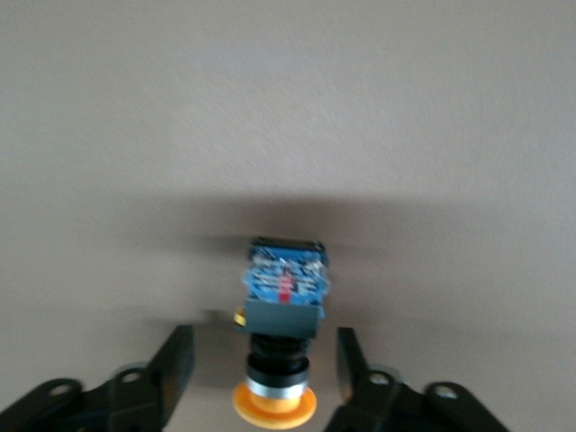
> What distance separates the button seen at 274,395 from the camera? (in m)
0.149
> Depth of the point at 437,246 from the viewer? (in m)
0.172
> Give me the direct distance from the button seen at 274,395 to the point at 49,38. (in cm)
19.7
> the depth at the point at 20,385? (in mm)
188
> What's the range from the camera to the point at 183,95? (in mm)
167
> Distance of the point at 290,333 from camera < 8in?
Yes.
